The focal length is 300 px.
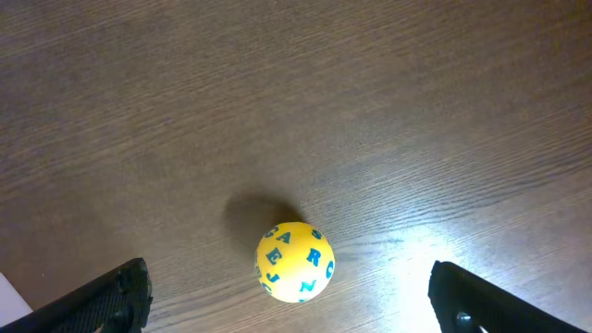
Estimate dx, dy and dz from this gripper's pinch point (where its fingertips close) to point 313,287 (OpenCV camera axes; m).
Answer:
(0.015, 0.058, 0.134)

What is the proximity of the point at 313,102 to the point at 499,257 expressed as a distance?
25.7 centimetres

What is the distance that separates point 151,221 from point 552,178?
40.0 cm

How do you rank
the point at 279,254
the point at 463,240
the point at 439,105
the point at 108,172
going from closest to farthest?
the point at 279,254
the point at 108,172
the point at 439,105
the point at 463,240

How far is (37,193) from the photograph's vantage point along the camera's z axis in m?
0.258

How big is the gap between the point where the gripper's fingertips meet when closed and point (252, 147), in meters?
0.187

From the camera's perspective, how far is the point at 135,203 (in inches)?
10.55

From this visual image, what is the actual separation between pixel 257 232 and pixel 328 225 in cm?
6.8

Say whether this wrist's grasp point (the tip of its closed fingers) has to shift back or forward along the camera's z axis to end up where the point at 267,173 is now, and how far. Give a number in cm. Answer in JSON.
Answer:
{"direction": "forward", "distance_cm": 18.1}

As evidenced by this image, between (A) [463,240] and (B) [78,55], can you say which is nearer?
(B) [78,55]

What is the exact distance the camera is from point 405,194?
0.292m

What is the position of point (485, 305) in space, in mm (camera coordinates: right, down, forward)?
(45, 33, 70)

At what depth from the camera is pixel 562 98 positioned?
294 mm

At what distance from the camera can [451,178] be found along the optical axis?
29.5 centimetres

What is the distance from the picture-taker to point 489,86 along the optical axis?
0.284m

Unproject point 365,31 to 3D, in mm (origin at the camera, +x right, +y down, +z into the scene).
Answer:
(64, -119, 265)

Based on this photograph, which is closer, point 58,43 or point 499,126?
point 58,43

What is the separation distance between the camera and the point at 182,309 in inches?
11.35

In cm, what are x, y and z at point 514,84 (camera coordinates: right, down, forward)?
(21.4, -7.8, 28.7)

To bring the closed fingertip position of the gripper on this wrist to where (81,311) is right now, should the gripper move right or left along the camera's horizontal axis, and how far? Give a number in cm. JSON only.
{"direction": "left", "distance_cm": 4.6}

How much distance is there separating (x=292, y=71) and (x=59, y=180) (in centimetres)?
22.4

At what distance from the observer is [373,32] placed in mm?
266

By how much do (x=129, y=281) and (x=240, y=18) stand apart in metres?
0.232

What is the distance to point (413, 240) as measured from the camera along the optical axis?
301mm

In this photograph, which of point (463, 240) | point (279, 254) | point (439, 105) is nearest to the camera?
point (279, 254)

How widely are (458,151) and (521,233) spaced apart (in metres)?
0.118
